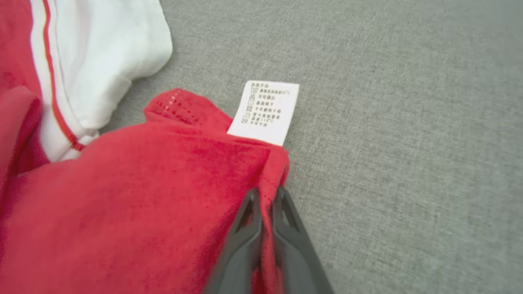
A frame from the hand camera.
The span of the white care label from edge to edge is 2.5 centimetres.
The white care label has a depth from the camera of 11.1 centimetres.
